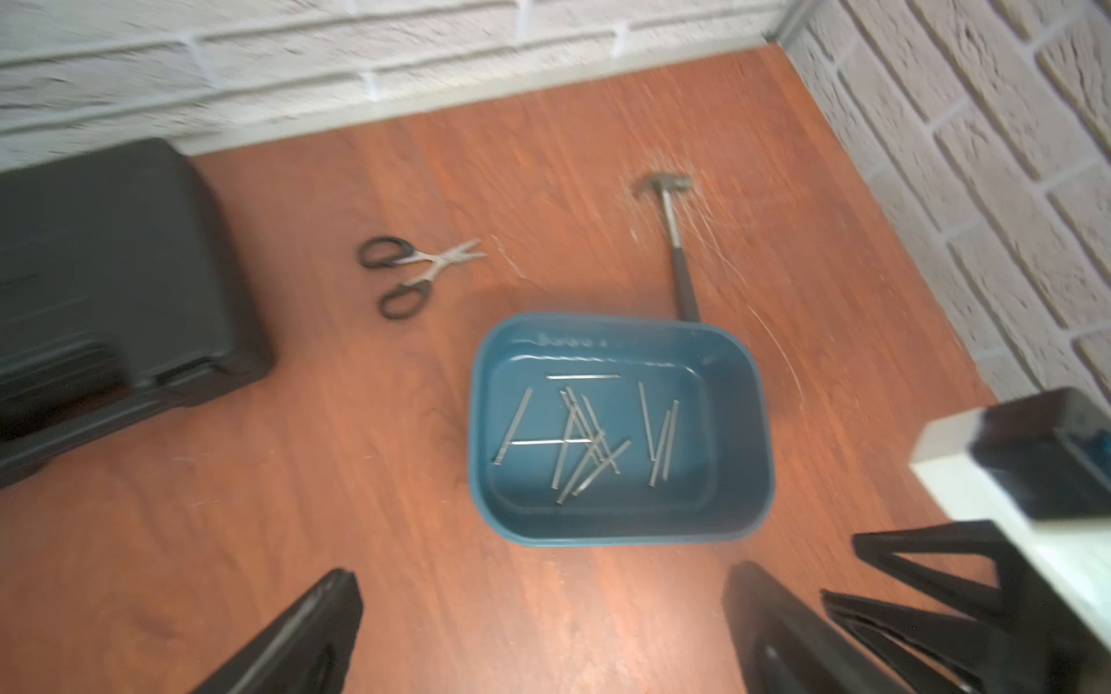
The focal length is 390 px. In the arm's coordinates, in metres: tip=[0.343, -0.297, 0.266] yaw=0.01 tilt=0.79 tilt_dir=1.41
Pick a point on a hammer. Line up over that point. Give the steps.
Hammer: at (665, 181)
Spot straight below the gripper: (500, 508)
Error right in the picture: about 0.173 m
Error up in the picture: about 0.322 m
Picture right, in the arm's axes = (cos(yaw), sin(yaw)) = (cos(0.01), sin(0.01)) = (1.000, 0.010)
Picture up, in the arm's axes = (-sin(yaw), cos(yaw)) = (-0.010, 1.000)
Move = error right * picture right + error up * picture up = 0.173 * (1.000, 0.010) + 0.322 * (-0.010, 1.000) = (0.170, 0.324) m
Goal = tip + move = (0.343, -0.297) + (0.170, 0.324) = (0.513, 0.027) m
Distance to move = sqrt(0.170^2 + 0.324^2) = 0.366 m
Already lined up (within 0.02 m)? 0.366 >= 0.02, so no
